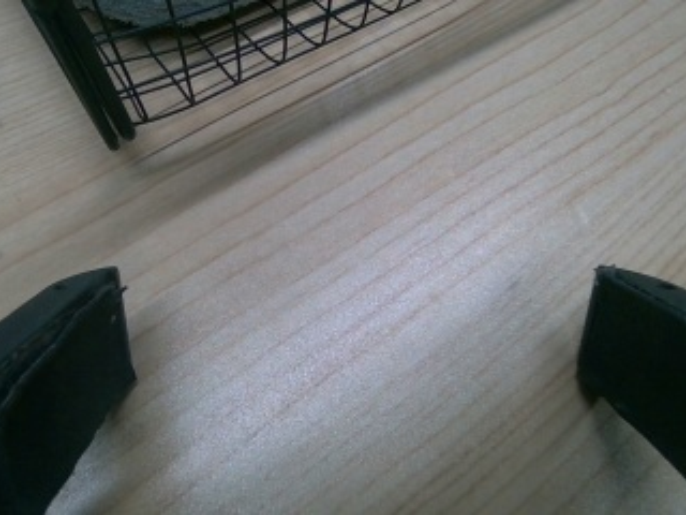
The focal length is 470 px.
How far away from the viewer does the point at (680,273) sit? Roughly 11.5 centimetres
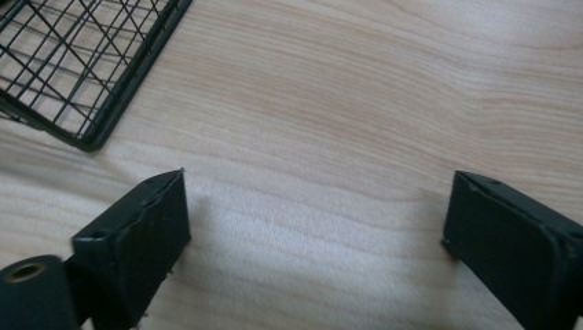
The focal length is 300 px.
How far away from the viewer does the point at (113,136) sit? Roughly 11.3 centimetres
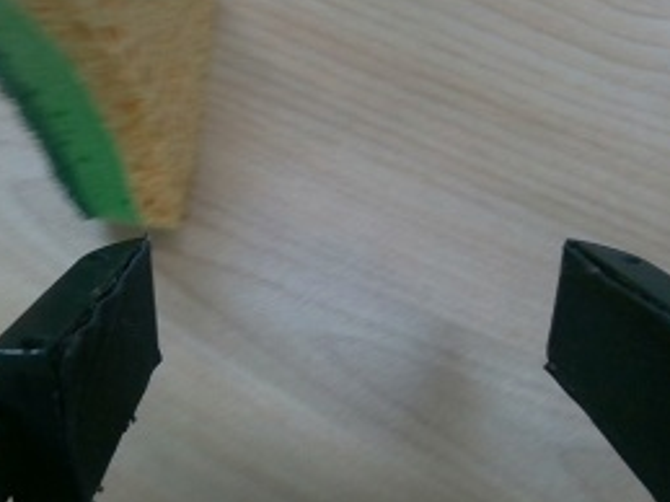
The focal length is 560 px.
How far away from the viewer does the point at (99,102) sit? Roughly 9.0 centimetres
